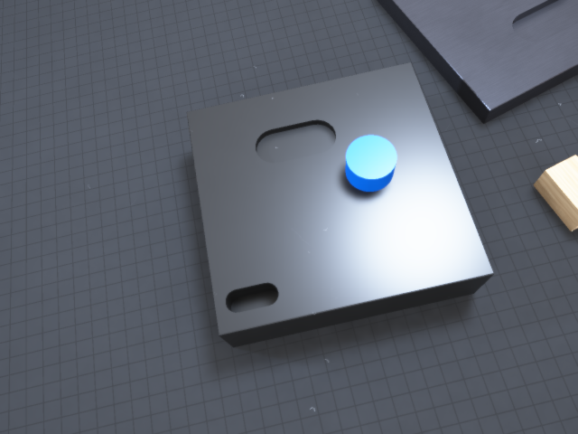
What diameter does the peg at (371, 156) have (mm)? 30
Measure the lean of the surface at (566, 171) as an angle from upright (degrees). 90
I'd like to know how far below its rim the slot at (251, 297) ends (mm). 17
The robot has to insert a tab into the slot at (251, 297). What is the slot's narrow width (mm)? 14
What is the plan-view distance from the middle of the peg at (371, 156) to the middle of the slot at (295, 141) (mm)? 52
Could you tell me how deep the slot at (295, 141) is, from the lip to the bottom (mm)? 5
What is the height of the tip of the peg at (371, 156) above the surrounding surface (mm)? 17
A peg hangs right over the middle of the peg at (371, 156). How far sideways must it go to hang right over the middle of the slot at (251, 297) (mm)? 107
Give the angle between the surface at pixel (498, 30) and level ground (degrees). 0
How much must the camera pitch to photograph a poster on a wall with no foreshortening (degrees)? 66
